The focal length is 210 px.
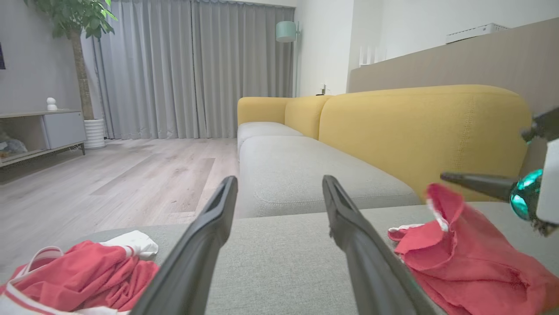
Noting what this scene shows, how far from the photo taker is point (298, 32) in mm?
3187

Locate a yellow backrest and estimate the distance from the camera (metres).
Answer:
[414,131], 0.765 metres

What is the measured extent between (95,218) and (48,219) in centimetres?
25.0

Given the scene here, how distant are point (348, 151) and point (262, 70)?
9.236ft

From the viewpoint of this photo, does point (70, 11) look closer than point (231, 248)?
No

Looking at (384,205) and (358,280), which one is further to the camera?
(384,205)

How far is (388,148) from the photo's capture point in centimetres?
89.8

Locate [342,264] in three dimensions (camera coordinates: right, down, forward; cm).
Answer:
(8.6, 13.4, 29.1)

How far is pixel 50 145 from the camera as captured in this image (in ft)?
6.076

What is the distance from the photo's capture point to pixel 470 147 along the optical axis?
1.995 ft

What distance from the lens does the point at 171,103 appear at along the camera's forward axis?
131.98 inches

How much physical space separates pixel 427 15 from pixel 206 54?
296.4 cm

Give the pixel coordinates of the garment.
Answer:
(462, 263)

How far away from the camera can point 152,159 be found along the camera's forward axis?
2237 millimetres

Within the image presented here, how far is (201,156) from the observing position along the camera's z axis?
2.397m

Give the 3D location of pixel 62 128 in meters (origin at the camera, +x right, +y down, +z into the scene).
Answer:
(-2.122, -0.374, 1.990)

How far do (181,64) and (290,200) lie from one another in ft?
11.410

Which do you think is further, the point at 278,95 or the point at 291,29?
the point at 278,95

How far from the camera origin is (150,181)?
5.402 ft
